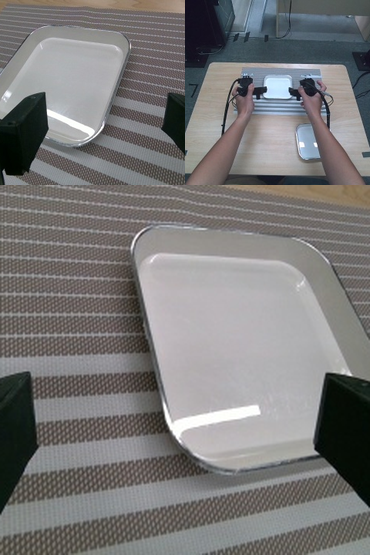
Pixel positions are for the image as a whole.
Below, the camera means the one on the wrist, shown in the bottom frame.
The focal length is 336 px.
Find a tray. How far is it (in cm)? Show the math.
Position in the image: (251, 339)
Opposite edges: (242, 233), (293, 461)
Span in the image = sqrt((293 - 242)^2 + (461 - 233)^2) = 234 px
True span: about 15.0 cm
Depth = focal length * true span / span in the image = 336 * 15.0 / 234 = 21.5 cm
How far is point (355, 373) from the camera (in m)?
0.219
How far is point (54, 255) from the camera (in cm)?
19.5
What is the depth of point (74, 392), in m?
0.164
